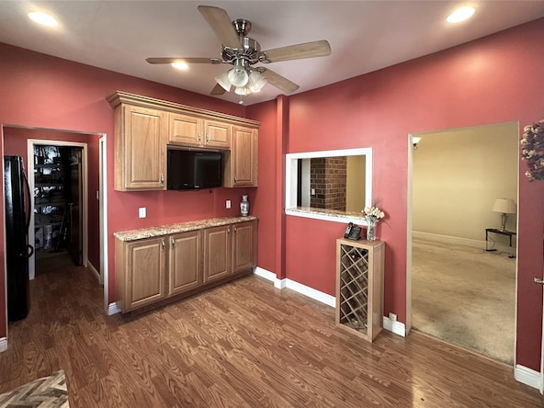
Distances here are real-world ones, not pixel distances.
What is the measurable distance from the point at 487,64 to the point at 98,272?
5.37 meters

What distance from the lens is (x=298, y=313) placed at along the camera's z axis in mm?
3078

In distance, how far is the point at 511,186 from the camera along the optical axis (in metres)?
5.05

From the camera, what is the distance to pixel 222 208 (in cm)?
416

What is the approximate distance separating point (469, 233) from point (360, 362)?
516 cm

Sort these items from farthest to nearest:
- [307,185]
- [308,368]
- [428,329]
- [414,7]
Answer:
1. [307,185]
2. [428,329]
3. [308,368]
4. [414,7]

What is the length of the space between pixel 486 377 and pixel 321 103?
3.21 metres

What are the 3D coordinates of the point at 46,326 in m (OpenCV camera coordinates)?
(-2.35, 1.28, 2.79)

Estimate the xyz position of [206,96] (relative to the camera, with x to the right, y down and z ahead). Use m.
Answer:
(-0.95, -1.56, 3.82)

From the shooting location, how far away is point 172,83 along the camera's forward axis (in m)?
3.35

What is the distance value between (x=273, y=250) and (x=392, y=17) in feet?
10.3

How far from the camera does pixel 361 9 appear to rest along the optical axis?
1819 mm

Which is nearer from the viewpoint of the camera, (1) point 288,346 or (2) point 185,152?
(1) point 288,346

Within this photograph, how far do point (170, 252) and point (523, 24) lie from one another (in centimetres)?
393

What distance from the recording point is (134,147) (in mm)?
2921

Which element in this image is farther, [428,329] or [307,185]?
[307,185]

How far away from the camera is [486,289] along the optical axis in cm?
365

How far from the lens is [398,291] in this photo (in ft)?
8.80

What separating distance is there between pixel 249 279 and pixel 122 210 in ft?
6.65

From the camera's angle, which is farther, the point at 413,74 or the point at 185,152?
the point at 185,152

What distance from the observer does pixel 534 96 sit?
1.89m

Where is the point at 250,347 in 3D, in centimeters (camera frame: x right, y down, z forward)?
(-20, 136, 246)

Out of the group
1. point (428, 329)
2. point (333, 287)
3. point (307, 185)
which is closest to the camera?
point (428, 329)
